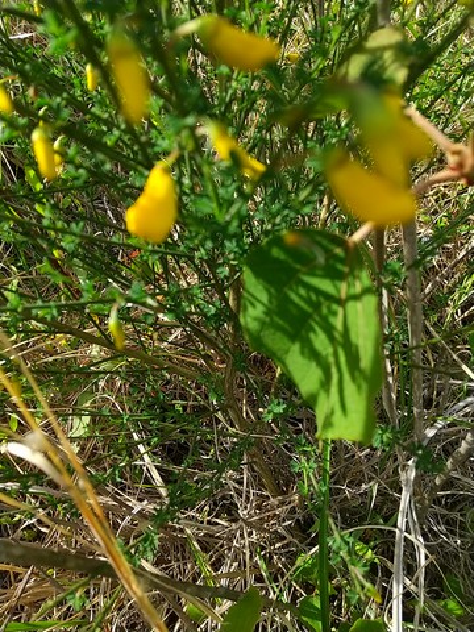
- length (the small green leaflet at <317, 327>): 6 centimetres.
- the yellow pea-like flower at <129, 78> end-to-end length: 2 centimetres.
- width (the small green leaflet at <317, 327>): 3 centimetres.
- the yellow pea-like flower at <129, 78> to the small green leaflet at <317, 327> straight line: 8 centimetres.
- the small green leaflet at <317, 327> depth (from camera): 28 centimetres.
